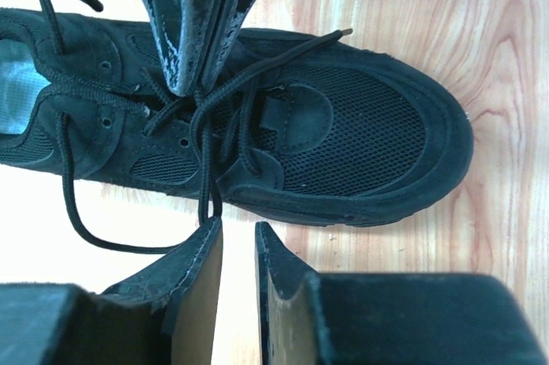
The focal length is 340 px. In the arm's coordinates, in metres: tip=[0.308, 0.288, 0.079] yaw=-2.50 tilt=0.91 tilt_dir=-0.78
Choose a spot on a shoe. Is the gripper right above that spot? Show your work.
Shoe: pixel (324, 139)
Going straight down, the gripper lands at: (262, 217)
Error right in the image ≈ 0.038 m
Error up in the image ≈ 0.036 m
Image right, in the arm's axes = (cos(yaw), sin(yaw)) = (cos(-2.50), sin(-2.50)) = (-0.801, -0.598)
Image up, in the arm's axes = (-sin(yaw), cos(yaw)) = (0.598, -0.801)
Move = error right × image right + error up × image up = 0.038 × (-0.801, -0.598) + 0.036 × (0.598, -0.801) = (-0.009, -0.052) m
New position = tip + move = (0.308, 0.288) + (-0.009, -0.052) = (0.299, 0.236) m
Distance to move = √((-0.009)² + (-0.052)²) = 0.053 m
Lined up (within 0.02 m)? 0.053 ≥ 0.02, so no
